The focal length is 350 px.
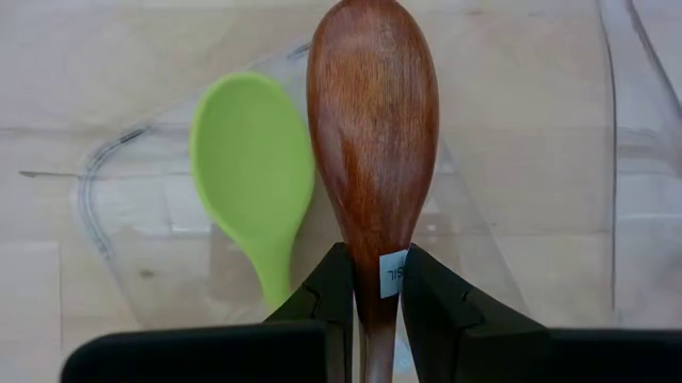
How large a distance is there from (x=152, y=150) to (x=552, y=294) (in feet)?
0.59

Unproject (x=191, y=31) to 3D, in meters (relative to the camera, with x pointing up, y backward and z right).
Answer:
(0.066, -0.137, -0.061)

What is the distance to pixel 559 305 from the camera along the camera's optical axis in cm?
15.0

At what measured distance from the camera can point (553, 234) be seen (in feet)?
0.49

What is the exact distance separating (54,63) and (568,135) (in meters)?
0.21

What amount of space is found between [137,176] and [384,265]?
108 millimetres

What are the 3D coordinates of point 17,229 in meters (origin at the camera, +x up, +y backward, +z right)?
(-0.014, -0.137, -0.131)

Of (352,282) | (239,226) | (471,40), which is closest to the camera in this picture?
(352,282)

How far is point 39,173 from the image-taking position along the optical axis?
0.14 metres

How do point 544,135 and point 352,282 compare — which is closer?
point 352,282

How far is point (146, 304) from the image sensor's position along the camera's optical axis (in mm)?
140

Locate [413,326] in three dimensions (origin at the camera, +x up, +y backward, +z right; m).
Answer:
(-0.033, -0.085, 0.017)

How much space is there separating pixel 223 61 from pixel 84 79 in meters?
0.06

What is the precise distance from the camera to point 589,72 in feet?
0.48

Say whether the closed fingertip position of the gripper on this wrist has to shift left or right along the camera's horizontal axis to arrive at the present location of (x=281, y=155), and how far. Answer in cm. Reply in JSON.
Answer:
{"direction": "left", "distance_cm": 3.2}

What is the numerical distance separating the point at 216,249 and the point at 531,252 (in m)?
0.13

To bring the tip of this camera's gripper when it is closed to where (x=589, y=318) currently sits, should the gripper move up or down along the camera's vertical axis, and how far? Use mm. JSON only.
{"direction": "down", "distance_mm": 36}

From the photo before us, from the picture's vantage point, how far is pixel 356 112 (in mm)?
88

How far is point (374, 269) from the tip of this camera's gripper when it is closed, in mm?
18

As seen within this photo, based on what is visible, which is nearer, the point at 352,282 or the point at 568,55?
the point at 352,282

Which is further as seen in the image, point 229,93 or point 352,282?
point 229,93

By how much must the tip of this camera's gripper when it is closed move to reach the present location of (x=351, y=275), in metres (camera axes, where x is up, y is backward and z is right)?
(0.000, 0.026, -0.008)

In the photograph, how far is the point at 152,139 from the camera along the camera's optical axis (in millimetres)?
138

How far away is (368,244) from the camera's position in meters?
0.09

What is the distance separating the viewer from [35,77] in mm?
135

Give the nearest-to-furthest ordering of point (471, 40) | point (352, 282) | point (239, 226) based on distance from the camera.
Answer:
point (352, 282)
point (239, 226)
point (471, 40)
